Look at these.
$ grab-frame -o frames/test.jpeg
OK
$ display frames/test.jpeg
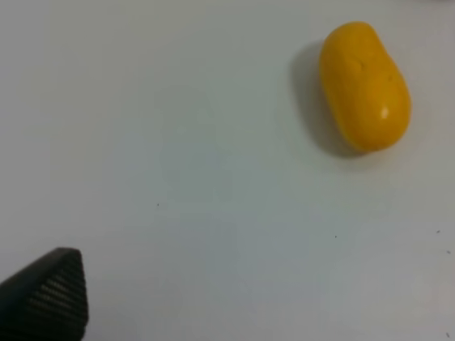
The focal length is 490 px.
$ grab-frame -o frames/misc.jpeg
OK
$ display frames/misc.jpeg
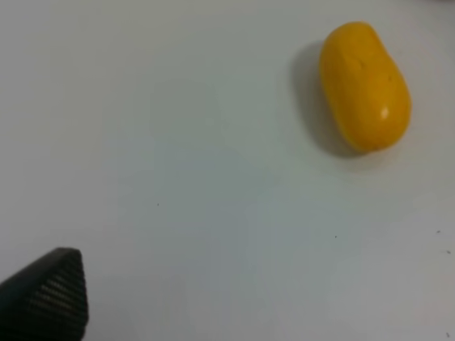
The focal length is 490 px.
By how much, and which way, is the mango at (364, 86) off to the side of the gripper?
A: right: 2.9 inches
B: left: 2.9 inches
A
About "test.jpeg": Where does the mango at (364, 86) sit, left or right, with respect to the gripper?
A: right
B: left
A
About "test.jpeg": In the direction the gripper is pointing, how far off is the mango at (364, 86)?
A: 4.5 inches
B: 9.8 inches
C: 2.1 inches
B
